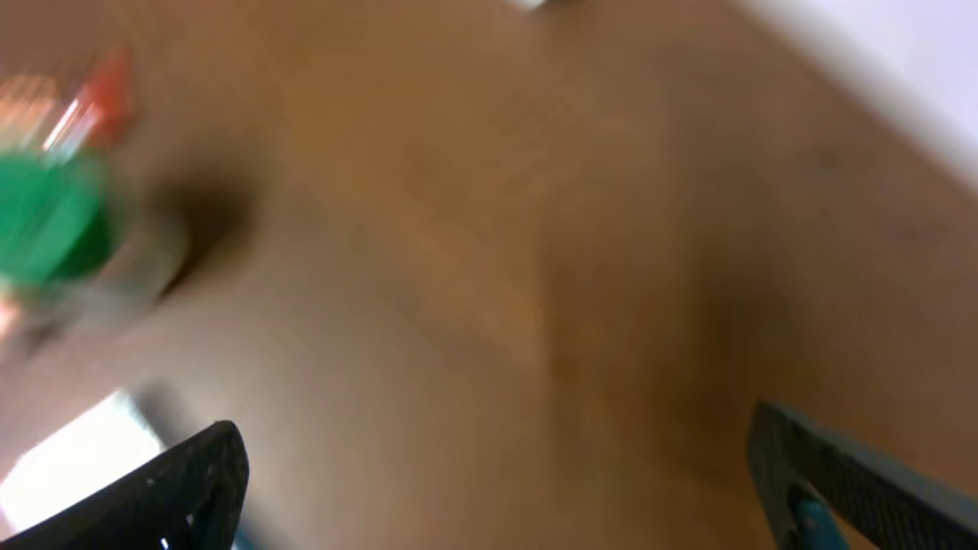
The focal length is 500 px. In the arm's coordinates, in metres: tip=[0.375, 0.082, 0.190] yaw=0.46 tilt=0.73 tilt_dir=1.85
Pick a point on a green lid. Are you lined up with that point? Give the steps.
Green lid: at (55, 229)
Where the gripper would land if lowered straight down: (431, 430)
Offset right in the image ≈ -0.158 m
Offset up in the image ≈ 0.078 m
Image right, in the arm's axes = (cos(yaw), sin(yaw)) = (cos(0.46), sin(0.46)) = (0.896, 0.444)
Image up, in the arm's axes = (-sin(yaw), cos(yaw)) = (-0.444, 0.896)
Move = offset right × image right + offset up × image up = -0.158 × (0.896, 0.444) + 0.078 × (-0.444, 0.896) = (-0.176, 0.000) m
New position = tip + move = (0.375, 0.082) + (-0.176, 0.000) = (0.199, 0.082) m
Distance to move = √((-0.176)² + 0.000²) = 0.176 m
Lined up (within 0.02 m)? 0.176 ≥ 0.02, so no
